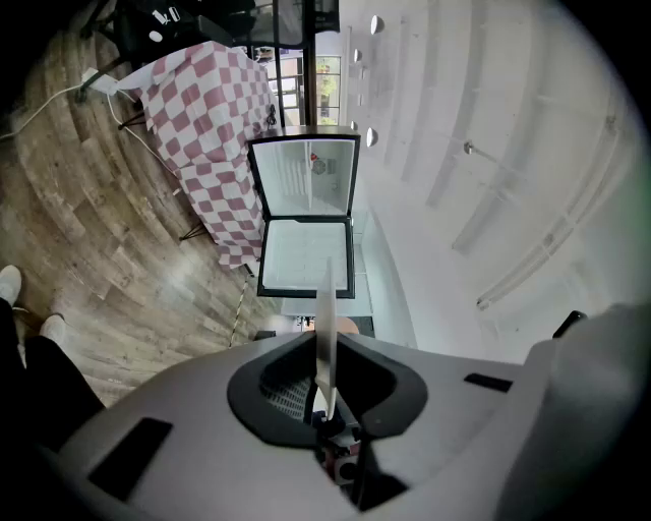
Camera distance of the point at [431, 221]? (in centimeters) 305.7
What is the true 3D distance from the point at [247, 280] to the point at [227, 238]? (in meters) 1.447
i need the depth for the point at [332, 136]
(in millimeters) 508
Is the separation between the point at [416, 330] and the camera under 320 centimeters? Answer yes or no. Yes
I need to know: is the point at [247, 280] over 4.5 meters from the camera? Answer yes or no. No
